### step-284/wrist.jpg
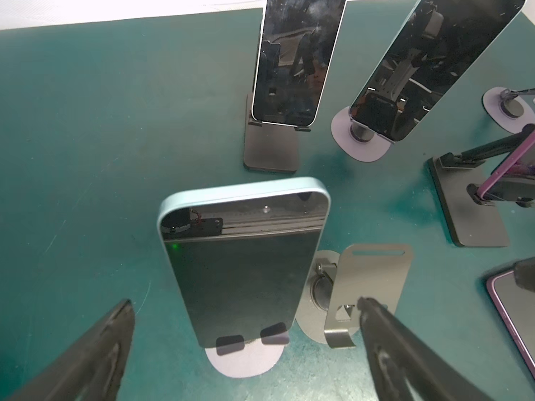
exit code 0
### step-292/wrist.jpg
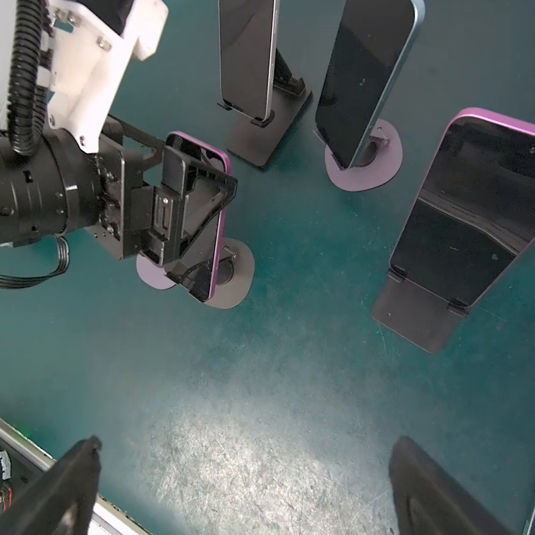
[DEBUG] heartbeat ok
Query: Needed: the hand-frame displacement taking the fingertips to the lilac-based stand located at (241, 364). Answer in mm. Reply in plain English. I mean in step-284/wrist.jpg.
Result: Should be 3 mm left, 164 mm down and 69 mm forward.
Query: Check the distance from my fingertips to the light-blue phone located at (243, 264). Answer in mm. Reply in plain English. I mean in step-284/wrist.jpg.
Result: My estimate: 26 mm.
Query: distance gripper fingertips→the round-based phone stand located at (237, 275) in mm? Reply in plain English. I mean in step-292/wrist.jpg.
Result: The gap is 314 mm.
